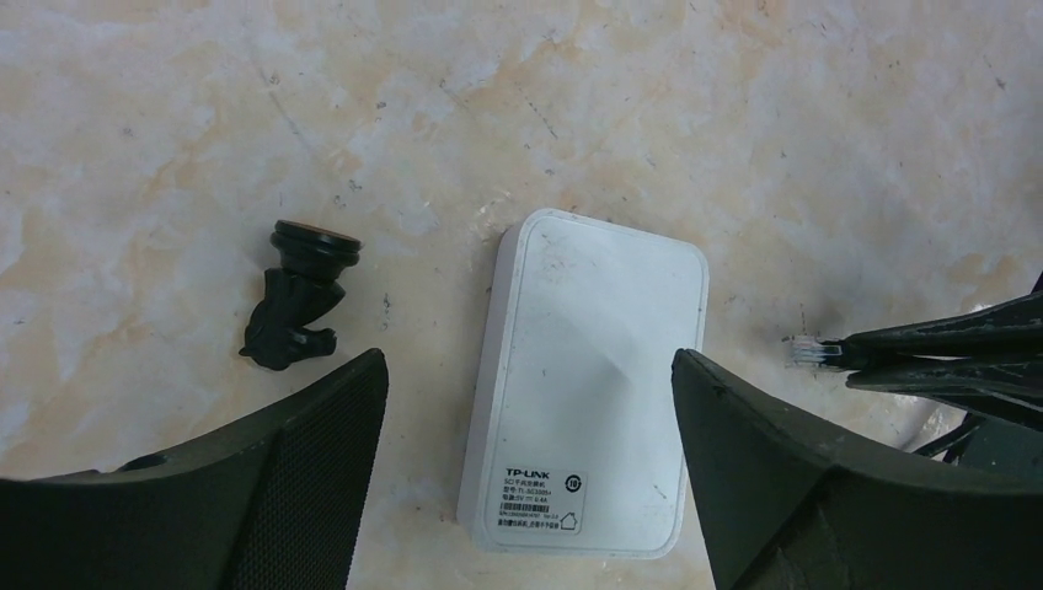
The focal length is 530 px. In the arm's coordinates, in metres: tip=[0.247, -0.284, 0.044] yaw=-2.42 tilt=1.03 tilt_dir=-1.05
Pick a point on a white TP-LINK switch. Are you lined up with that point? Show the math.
White TP-LINK switch: at (592, 370)
Spot straight below the gripper: (522, 364)
Offset right in the image ≈ 0.024 m
Offset up in the image ≈ -0.002 m
Image right, in the arm's axes = (cos(yaw), sin(yaw)) = (cos(-2.42), sin(-2.42)) = (-0.751, -0.661)
Image up, in the arm's axes = (-sin(yaw), cos(yaw)) = (0.661, -0.751)
Move = offset right * image right + offset up * image up = 0.024 * (-0.751, -0.661) + (-0.002) * (0.661, -0.751) = (-0.019, -0.014) m
Goal = tip + move = (0.247, -0.284) + (-0.019, -0.014) = (0.228, -0.298) m
Distance to move = sqrt((-0.019)^2 + (-0.014)^2) = 0.024 m
Lined up (within 0.02 m)? 0.024 >= 0.02, so no
